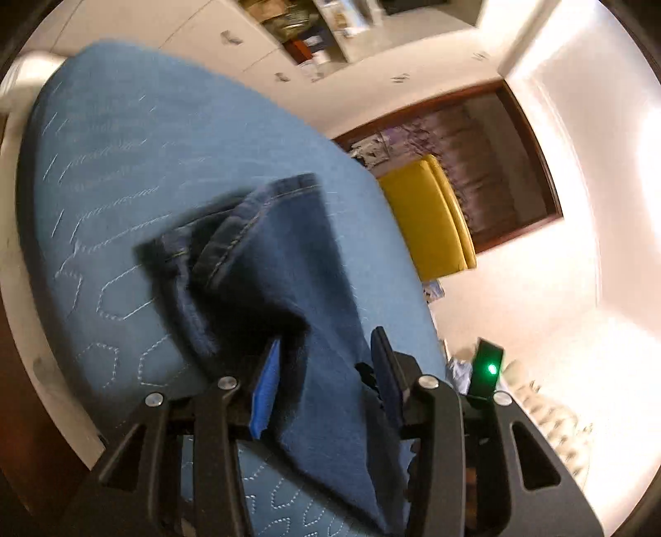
Input: depth of the spot at column 544, row 253
Output: 195 centimetres
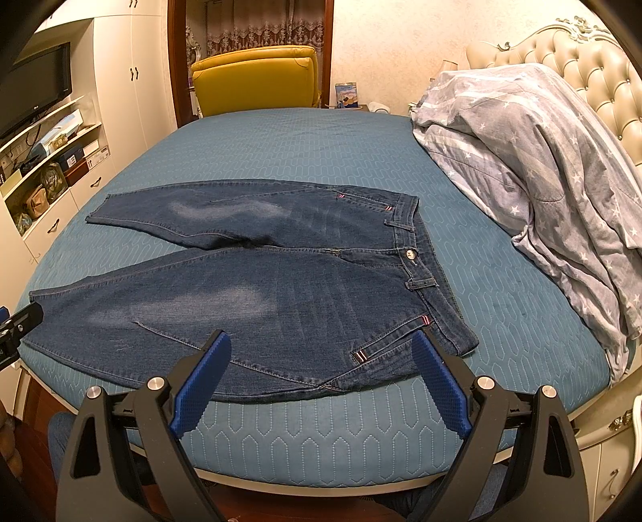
Input: depth of the spot at column 257, row 364
Output: 29 centimetres
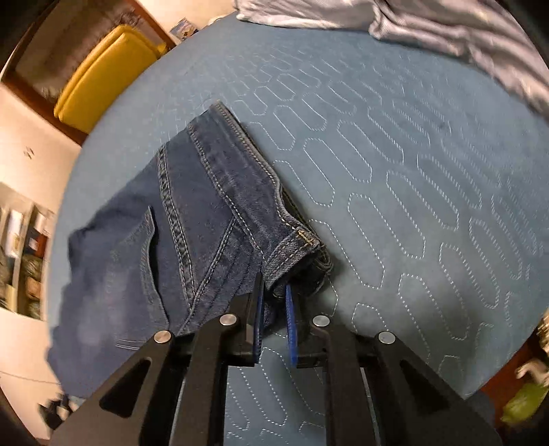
Input: depth of the spot at column 203, row 253
Output: 16 centimetres
